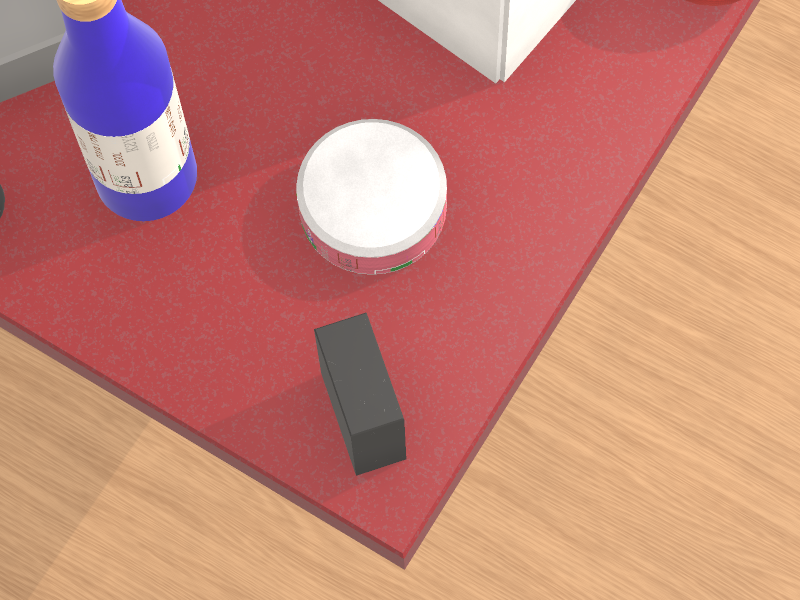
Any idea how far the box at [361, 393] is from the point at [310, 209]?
around 13.2 cm
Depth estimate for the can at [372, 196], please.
around 115.5 cm
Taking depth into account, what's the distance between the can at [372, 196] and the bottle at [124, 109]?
around 16.4 cm
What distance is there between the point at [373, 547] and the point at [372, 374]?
around 11.7 cm
